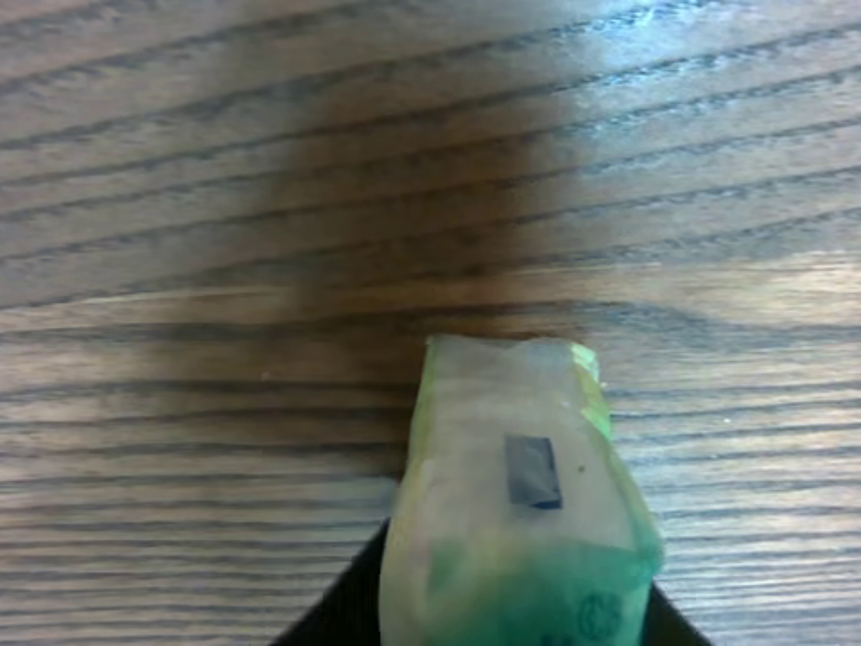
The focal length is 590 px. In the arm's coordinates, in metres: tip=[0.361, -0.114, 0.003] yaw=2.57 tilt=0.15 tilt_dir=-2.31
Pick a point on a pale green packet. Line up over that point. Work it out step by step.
Pale green packet: pixel (522, 503)
Where the gripper would land: (490, 492)
Gap right in the image ≈ 0.002 m
Gap up in the image ≈ 0.024 m
Image right, in the arm's axes = (cos(yaw), sin(yaw)) = (cos(2.57), sin(2.57)) = (-0.841, 0.541)
Image up, in the arm's axes = (-sin(yaw), cos(yaw)) = (-0.541, -0.841)
Move = gap right × image right + gap up × image up = 0.002 × (-0.841, 0.541) + 0.024 × (-0.541, -0.841) = (-0.015, -0.019) m
Target = tip + move = (0.361, -0.114) + (-0.015, -0.019) = (0.346, -0.133) m
Length of the move = √((-0.015)² + (-0.019)²) = 0.024 m
Lined up before the move (within 0.02 m)? 0.024 ≥ 0.02, so no
